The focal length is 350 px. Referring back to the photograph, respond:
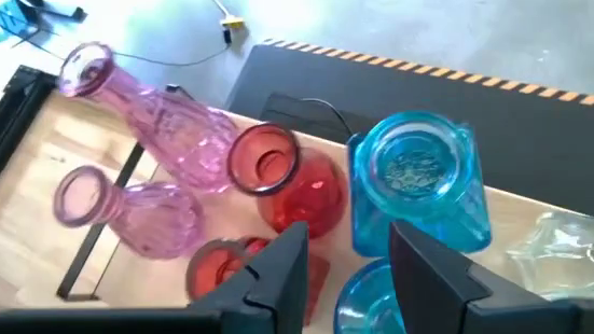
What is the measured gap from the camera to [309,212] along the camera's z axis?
9.12 inches

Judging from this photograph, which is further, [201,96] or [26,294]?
[201,96]

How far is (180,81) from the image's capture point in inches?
69.99

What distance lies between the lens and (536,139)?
3.786ft

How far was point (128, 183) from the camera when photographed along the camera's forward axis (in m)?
0.31

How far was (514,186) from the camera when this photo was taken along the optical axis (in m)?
1.12

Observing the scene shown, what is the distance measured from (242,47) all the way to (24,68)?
1157 mm

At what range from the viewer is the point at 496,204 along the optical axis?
240 mm

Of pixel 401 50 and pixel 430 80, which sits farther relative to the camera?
pixel 401 50

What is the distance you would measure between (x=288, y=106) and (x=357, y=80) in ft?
2.04

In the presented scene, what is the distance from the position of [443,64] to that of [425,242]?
1473 mm

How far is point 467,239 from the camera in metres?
0.15

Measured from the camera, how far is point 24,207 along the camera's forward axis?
58.5cm

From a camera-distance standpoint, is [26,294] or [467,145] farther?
[26,294]

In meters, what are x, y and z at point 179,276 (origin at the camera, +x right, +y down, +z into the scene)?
(-0.099, 0.093, 0.298)

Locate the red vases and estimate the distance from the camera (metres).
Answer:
(287, 180), 0.184 metres

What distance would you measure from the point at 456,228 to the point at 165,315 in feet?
0.46

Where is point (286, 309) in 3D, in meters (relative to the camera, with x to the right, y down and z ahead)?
(-0.002, 0.027, 0.065)
